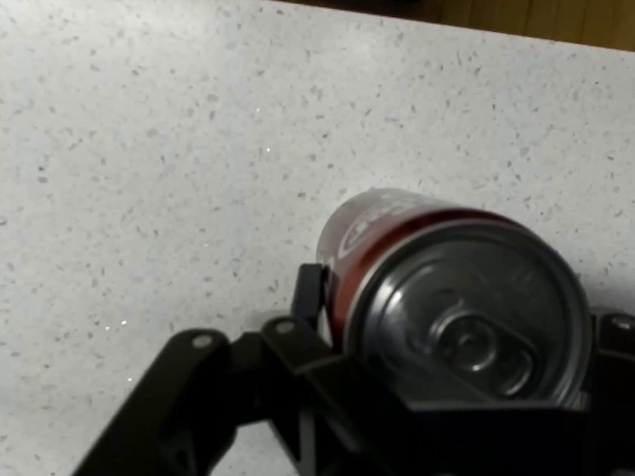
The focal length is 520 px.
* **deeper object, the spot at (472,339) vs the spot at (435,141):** The spot at (435,141)
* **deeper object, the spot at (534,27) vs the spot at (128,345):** The spot at (534,27)
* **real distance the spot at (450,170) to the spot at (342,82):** 56 millimeters
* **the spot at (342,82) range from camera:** 203 millimeters
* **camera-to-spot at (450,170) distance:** 210 millimeters
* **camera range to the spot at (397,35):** 202 millimeters
